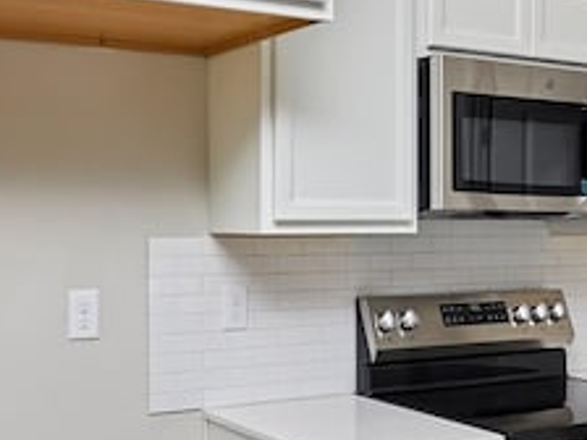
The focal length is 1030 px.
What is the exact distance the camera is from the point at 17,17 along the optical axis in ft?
7.12

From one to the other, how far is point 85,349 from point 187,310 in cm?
27

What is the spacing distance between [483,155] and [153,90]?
0.85 meters

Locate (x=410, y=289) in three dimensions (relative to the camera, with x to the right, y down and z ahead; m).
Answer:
(0.33, 0.20, 2.93)

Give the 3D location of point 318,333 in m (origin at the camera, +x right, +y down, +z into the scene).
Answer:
(0.07, 0.30, 2.76)

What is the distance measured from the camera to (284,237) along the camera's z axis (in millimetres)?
2639

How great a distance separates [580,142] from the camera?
2.82m

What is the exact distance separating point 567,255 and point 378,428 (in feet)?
3.83

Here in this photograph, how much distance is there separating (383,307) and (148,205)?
706mm

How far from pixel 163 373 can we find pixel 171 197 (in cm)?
44

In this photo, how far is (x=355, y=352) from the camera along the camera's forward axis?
9.23 ft

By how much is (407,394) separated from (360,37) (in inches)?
38.1

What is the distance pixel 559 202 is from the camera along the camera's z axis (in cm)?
278

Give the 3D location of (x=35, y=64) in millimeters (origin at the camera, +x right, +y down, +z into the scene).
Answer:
(-598, -362, 2414)

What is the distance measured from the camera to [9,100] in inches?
93.8

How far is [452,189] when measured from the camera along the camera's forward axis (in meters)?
2.57

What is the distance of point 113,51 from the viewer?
98.7 inches

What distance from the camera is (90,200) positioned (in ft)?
8.15
